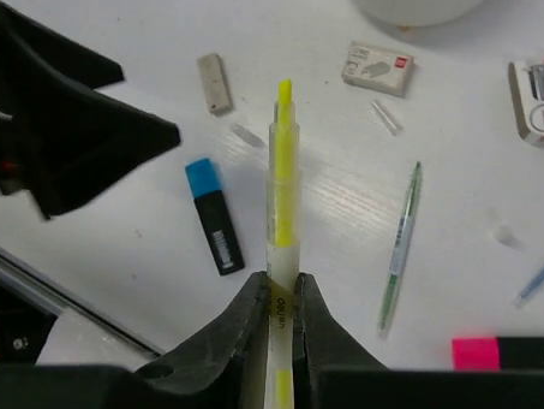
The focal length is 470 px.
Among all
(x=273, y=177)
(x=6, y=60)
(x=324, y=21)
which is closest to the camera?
(x=273, y=177)

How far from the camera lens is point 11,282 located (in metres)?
0.488

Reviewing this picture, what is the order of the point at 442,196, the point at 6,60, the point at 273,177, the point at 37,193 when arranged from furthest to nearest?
1. the point at 442,196
2. the point at 37,193
3. the point at 6,60
4. the point at 273,177

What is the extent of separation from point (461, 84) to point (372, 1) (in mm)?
97

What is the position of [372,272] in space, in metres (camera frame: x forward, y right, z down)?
(0.379, 0.083, 0.056)

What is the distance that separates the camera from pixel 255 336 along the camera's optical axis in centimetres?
9.2

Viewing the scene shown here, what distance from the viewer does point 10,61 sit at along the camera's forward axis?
0.193 m

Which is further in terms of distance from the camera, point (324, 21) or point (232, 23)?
point (232, 23)

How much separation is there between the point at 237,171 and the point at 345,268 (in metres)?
0.131

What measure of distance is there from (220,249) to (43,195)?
20.0 centimetres

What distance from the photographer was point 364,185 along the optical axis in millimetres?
391

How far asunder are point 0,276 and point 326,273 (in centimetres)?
33.9

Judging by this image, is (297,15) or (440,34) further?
(297,15)

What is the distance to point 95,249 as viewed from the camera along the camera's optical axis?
467 millimetres

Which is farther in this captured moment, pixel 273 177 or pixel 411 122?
pixel 411 122

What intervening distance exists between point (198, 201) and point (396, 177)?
0.173m

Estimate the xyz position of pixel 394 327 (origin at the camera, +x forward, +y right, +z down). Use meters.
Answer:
(0.368, 0.098, 0.099)

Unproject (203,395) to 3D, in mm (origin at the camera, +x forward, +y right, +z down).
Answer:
(50, -7, 20)

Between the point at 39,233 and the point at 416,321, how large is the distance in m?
0.379

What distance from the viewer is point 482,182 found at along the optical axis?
14.25 inches

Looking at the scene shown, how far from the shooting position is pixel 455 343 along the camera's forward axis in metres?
0.343

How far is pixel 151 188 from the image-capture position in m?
0.456

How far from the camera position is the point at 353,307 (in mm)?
381
